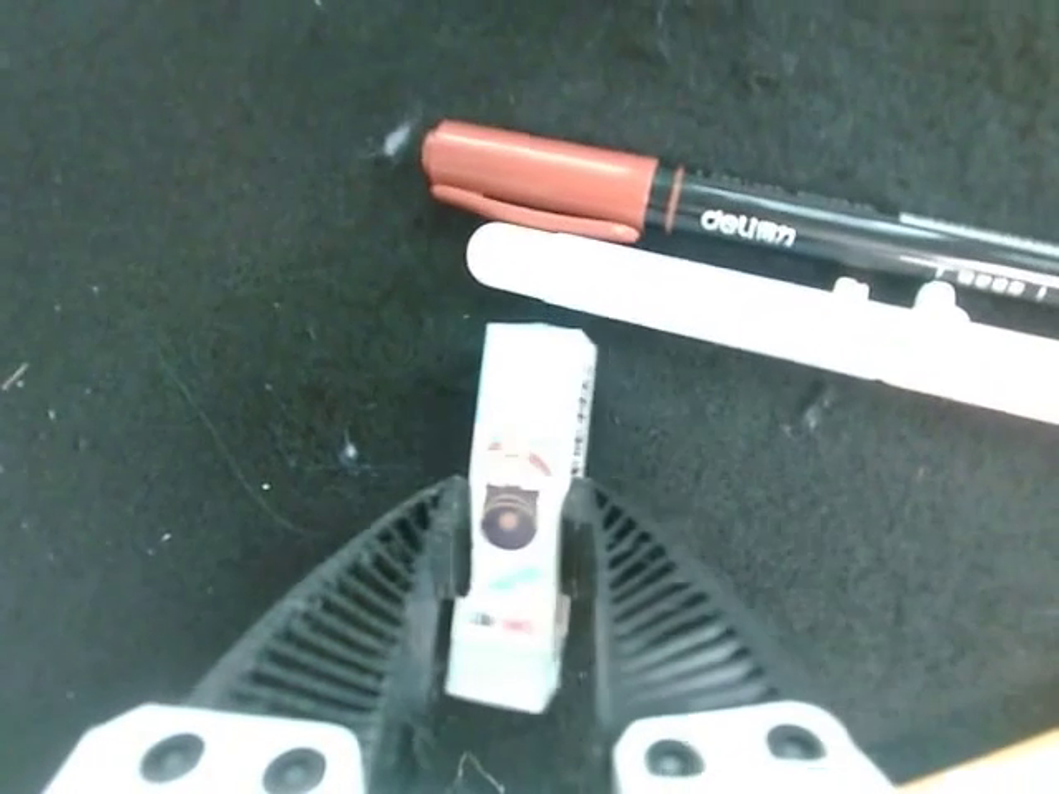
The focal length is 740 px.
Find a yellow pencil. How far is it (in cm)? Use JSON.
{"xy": [1010, 765], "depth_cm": 12.2}
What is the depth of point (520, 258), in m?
0.135
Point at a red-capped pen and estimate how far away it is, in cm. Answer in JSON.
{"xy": [546, 174], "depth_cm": 13.3}
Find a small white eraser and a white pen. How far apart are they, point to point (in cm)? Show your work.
Small white eraser: pixel (530, 397), depth ~ 12.9 cm
White pen: pixel (745, 315), depth ~ 12.8 cm
Difference in the image plane ~ 3.9 cm
Depth difference = 12.9 - 12.8 = 0.1 cm
Total distance = sqrt(difference in the image plane**2 + depth difference**2) = sqrt(3.9**2 + 0.1**2) = 3.9 cm
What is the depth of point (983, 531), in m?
0.127
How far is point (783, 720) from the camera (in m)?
0.079
